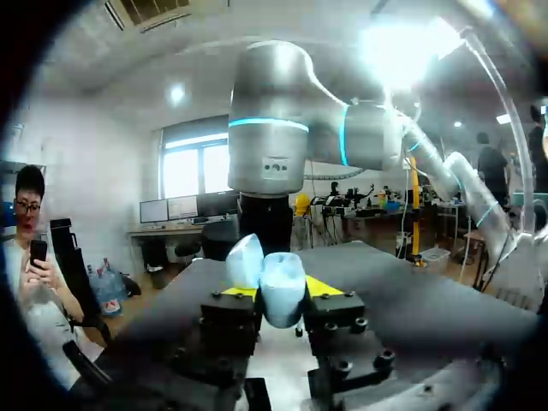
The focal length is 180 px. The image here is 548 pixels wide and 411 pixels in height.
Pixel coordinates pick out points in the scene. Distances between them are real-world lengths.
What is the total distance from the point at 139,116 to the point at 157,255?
2.230 metres

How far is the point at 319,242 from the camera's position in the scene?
8.295 ft

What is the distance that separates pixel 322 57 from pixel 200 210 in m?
2.534

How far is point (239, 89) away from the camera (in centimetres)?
16.2

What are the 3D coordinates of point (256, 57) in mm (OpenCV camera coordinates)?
(-28, -163, 142)

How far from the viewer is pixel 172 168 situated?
8.775 ft

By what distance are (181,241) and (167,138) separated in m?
1.856

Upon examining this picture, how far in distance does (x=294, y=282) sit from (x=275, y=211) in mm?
120

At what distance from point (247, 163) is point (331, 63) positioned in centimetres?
230.9

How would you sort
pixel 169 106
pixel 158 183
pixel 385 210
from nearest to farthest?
pixel 385 210 < pixel 169 106 < pixel 158 183

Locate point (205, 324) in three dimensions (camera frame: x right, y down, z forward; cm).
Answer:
(-3.5, 5.3, 6.5)

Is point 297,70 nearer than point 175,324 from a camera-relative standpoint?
Yes

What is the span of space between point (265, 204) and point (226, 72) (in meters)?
2.329

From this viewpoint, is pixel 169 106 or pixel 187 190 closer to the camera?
pixel 169 106

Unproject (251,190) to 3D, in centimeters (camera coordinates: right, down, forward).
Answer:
(-3.2, -2.0, 18.5)

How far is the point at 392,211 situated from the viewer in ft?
5.013

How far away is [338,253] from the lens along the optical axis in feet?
1.958

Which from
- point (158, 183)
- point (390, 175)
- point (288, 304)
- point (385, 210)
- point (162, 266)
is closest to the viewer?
point (288, 304)

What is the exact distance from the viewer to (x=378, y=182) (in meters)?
2.806

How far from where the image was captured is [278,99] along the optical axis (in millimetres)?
156

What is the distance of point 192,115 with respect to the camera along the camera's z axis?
7.815ft

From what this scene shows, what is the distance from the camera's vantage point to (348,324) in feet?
0.230
